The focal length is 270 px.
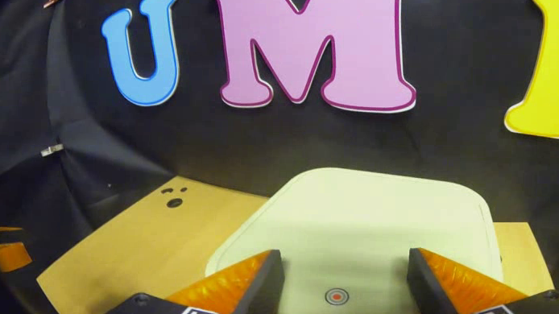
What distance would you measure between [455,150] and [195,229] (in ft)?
2.001

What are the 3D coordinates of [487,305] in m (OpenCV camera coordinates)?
(0.075, 0.070, 0.060)

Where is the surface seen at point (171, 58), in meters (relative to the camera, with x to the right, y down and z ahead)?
(-0.242, -0.226, 0.480)

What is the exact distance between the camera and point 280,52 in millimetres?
389

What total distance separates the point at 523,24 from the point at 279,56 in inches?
15.20

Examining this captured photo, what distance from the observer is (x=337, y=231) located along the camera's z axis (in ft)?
0.643

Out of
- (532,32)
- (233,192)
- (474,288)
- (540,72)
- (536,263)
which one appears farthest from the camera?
(233,192)

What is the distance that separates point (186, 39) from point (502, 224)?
845 millimetres

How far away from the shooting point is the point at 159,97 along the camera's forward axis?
56.1 centimetres

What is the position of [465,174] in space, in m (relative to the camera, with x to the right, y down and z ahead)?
(0.337, 0.041, 0.384)

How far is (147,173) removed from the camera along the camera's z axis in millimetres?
864

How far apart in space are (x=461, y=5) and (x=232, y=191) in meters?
0.738

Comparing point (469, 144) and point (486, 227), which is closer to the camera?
point (486, 227)

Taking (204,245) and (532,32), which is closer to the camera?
(532,32)

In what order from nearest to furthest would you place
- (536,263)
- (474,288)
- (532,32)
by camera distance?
(474,288), (532,32), (536,263)

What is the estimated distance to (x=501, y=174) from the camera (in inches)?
13.58

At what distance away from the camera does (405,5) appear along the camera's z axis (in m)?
0.261

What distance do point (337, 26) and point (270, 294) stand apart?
36.8 centimetres

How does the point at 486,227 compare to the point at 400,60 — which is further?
the point at 400,60

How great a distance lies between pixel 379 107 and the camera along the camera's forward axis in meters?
0.373

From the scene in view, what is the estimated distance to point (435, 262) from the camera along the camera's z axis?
0.376 feet

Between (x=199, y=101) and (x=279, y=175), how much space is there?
0.853ft

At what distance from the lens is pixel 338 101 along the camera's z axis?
39.7 centimetres
